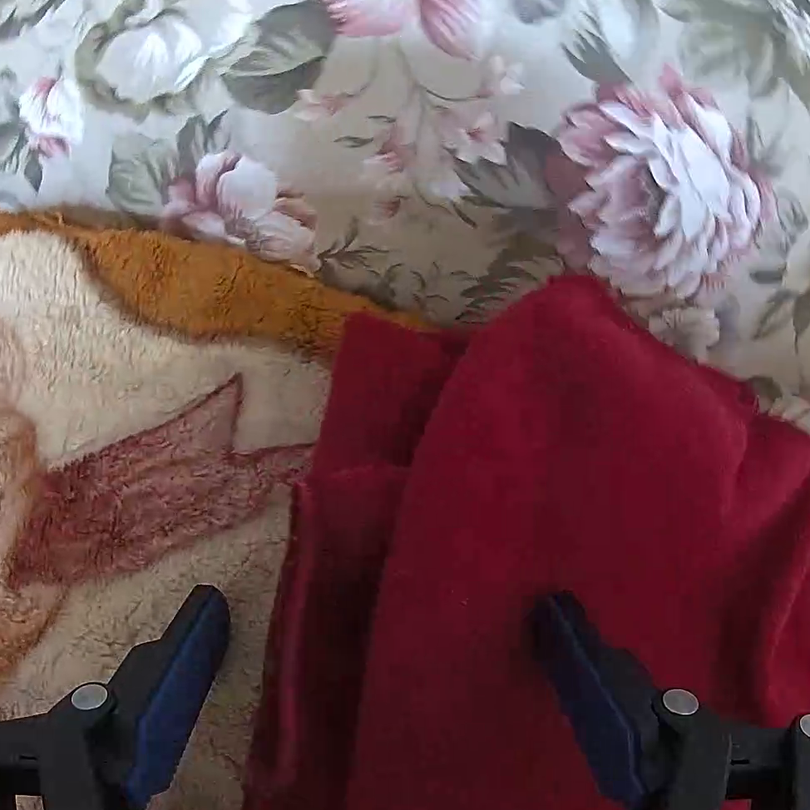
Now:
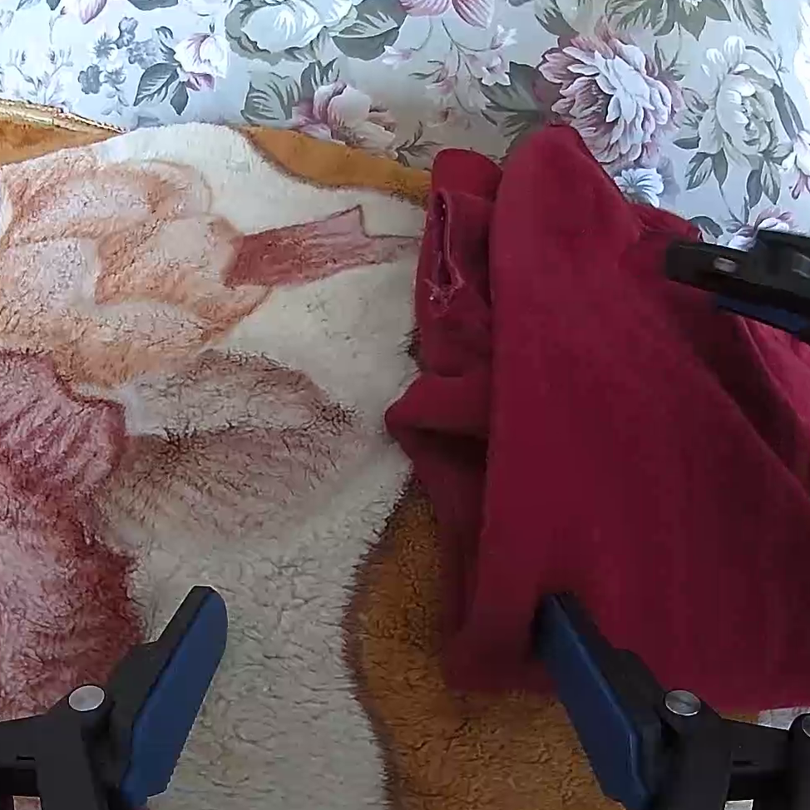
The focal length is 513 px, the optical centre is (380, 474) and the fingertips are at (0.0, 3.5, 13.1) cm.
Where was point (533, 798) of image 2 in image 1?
out of view
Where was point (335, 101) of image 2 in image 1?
[226, 179]
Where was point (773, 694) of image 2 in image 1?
out of view
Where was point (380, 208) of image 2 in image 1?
[272, 380]
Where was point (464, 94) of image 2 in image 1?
[426, 175]
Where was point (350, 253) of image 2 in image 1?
[192, 511]
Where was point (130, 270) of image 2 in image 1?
out of view
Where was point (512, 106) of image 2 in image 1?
[504, 200]
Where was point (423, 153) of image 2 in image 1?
[359, 264]
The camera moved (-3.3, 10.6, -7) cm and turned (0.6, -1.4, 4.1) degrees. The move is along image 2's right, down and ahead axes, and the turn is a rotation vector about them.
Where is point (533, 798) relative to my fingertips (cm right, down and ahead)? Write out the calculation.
Same point in image 1: out of view, so can't triangulate
Estimated depth ~ 11.9 cm
Right of the camera ~ 4.3 cm
Down from the camera ~ 9.1 cm
Offset = (right, down, depth) - fingertips = (4.3, 9.1, 11.9) - (0.0, 3.5, 13.1) = (4.3, 5.6, -1.2) cm
Is that point where the fingertips would close? no
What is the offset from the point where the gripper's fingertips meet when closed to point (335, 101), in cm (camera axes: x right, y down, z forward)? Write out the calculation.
Same point in image 1: (226, 179)
Lens distortion: too large to triangulate
Estimated depth ~ 22.5 cm
Right of the camera ~ -2.4 cm
Down from the camera ~ -20.3 cm
Offset = (right, down, depth) - fingertips = (-2.4, -20.3, 22.5) - (0.0, 3.5, 13.1) = (-2.4, -23.8, 9.4) cm
Is that point where the fingertips would close? no
